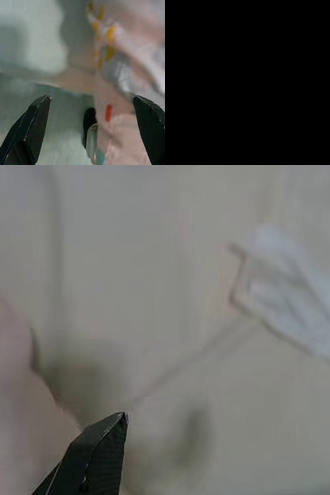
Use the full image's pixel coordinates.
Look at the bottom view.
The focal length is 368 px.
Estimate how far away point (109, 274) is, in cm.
28.2
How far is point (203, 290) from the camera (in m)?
0.282
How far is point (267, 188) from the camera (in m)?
0.302
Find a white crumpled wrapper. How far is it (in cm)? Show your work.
Position in the image: (301, 310)
Edge pixels: (272, 331), (320, 271)
Size in the image = √((320 - 272)² + (331 - 271)²) = 77 px
Real size ≈ 6.3 cm
Depth = focal length · real size / size in the image = 368 · 6.3 / 77 = 30.1 cm
